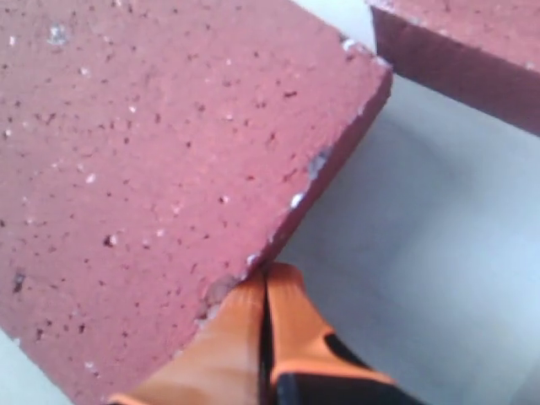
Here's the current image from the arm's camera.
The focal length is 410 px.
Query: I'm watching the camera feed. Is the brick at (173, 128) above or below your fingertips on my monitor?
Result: above
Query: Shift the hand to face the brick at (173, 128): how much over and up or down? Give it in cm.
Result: 2.5 cm left; 4.7 cm up
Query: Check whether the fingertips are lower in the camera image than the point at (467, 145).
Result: yes
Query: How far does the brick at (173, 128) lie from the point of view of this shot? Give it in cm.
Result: 11.0 cm
